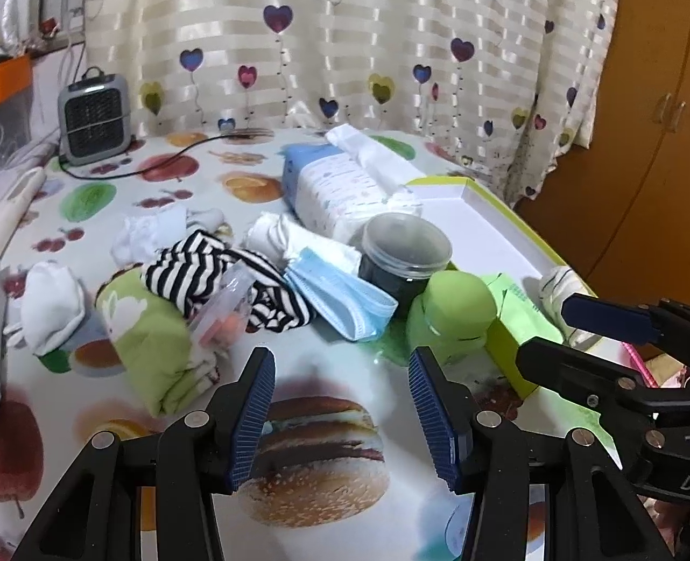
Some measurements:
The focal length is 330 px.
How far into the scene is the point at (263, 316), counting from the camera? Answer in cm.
22.8
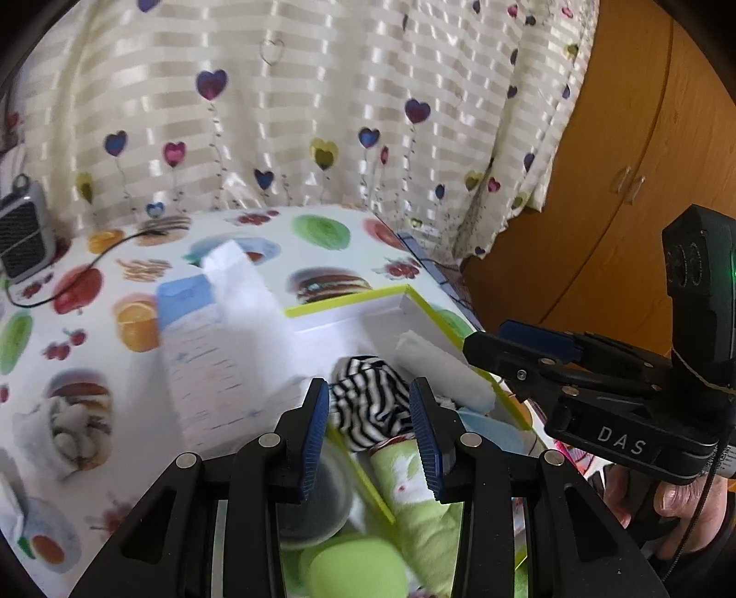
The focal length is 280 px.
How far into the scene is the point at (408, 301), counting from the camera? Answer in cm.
31.6
